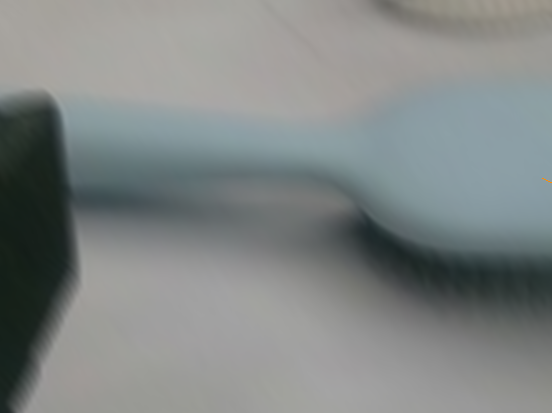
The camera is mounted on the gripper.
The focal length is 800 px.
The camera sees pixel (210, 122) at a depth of 22.6 cm.
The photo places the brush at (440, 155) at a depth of 21.0 cm.
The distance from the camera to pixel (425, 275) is 22.6 cm.
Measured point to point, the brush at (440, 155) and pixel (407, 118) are 1.8 cm apart.
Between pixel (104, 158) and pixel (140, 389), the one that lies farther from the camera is pixel (104, 158).
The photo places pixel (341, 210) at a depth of 24.6 cm.
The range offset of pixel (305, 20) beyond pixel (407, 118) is 11.7 cm.
